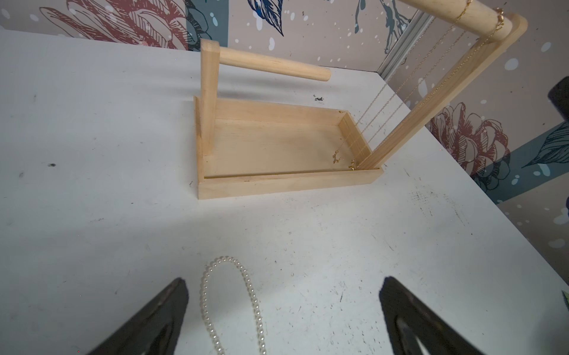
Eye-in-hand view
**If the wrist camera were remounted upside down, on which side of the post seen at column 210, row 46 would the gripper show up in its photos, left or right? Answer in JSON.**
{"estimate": "left"}

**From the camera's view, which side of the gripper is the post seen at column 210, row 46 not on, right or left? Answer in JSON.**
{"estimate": "right"}

